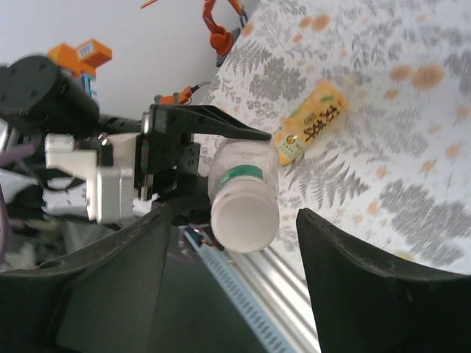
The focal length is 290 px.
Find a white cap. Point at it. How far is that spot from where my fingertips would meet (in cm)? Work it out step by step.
Where the fingertips would meet: pixel (233, 212), depth: about 14.9 cm
White cap: pixel (244, 211), depth: about 17.4 cm
Forward = object depth - fingertip depth = 17.4 - 14.9 = 2.5 cm
Right of the fingertips: about 0.6 cm
Down from the fingertips: about 0.2 cm
Straight-line distance = sqrt(forward^2 + right^2 + down^2) = sqrt(2.5^2 + 0.6^2 + 0.2^2) = 2.6 cm
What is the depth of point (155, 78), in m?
0.768
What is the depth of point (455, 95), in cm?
41.4
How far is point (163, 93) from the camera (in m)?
0.803
